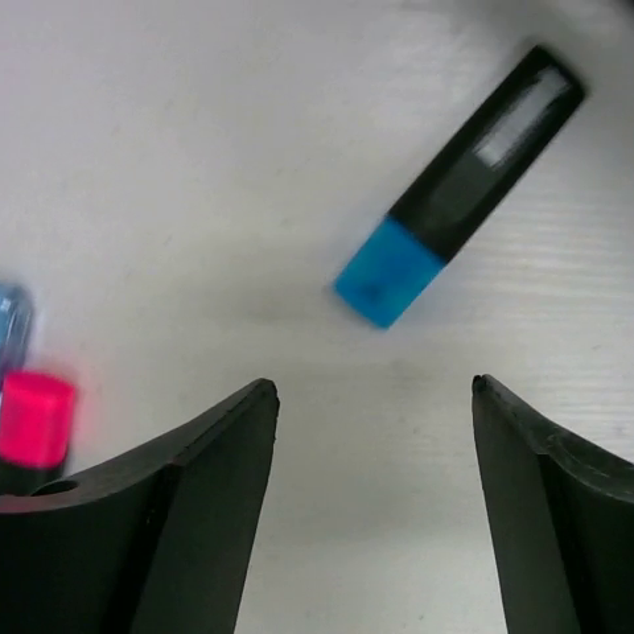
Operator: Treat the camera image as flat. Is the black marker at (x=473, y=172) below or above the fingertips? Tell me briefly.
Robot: In the camera image, the black marker at (x=473, y=172) is above the fingertips.
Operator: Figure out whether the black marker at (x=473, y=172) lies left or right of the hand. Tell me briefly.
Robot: Right!
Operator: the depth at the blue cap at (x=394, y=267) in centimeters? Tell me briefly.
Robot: 17.8 centimetres.
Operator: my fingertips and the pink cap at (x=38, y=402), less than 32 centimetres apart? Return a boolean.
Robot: true
